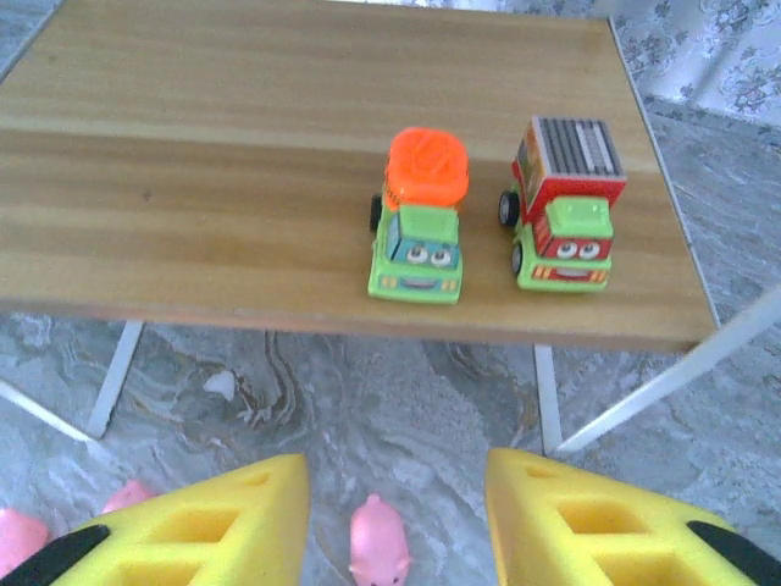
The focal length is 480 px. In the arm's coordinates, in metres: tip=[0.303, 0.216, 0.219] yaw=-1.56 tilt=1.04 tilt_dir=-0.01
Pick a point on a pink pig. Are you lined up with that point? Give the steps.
Pink pig: at (380, 543)
Going straight down, the gripper lands at: (386, 559)
Error right in the picture ≈ -0.004 m
Error up in the picture ≈ 0.007 m
Picture right, in the arm's axes = (cos(yaw), sin(yaw)) = (cos(-1.56), sin(-1.56)) = (0.011, -1.000)
Picture up, in the arm's axes = (-sin(yaw), cos(yaw)) = (1.000, 0.011)
Move = error right · picture right + error up · picture up = -0.004 · (0.011, -1.000) + 0.007 · (1.000, 0.011) = (0.007, 0.004) m
New position = tip + move = (0.303, 0.216) + (0.007, 0.004) = (0.310, 0.220) m
Distance to move = √(0.007² + 0.004²) = 0.008 m
Lined up (within 0.02 m)? 0.008 < 0.02, so yes
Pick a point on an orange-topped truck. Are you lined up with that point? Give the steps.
Orange-topped truck: at (419, 232)
Going straight down, the gripper lands at: (386, 559)
Error right in the picture ≈ 0.008 m
Error up in the picture ≈ 0.070 m
Picture right, in the arm's axes = (cos(yaw), sin(yaw)) = (cos(-1.56), sin(-1.56)) = (0.011, -1.000)
Picture up, in the arm's axes = (-sin(yaw), cos(yaw)) = (1.000, 0.011)
Move = error right · picture right + error up · picture up = 0.008 · (0.011, -1.000) + 0.070 · (1.000, 0.011) = (0.070, -0.007) m
New position = tip + move = (0.303, 0.216) + (0.070, -0.007) = (0.373, 0.209) m
Distance to move = √(0.070² + (-0.007)²) = 0.070 m
Lined up (within 0.02 m)? 0.070 ≥ 0.02, so no
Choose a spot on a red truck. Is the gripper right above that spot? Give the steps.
Red truck: at (564, 220)
Going straight down, the gripper lands at: (386, 559)
Error right in the picture ≈ 0.052 m
Error up in the picture ≈ 0.075 m
Picture right, in the arm's axes = (cos(yaw), sin(yaw)) = (cos(-1.56), sin(-1.56)) = (0.011, -1.000)
Picture up, in the arm's axes = (-sin(yaw), cos(yaw)) = (1.000, 0.011)
Move = error right · picture right + error up · picture up = 0.052 · (0.011, -1.000) + 0.075 · (1.000, 0.011) = (0.076, -0.051) m
New position = tip + move = (0.303, 0.216) + (0.076, -0.051) = (0.379, 0.165) m
Distance to move = √(0.076² + (-0.051)²) = 0.092 m
Lined up (within 0.02 m)? 0.092 ≥ 0.02, so no
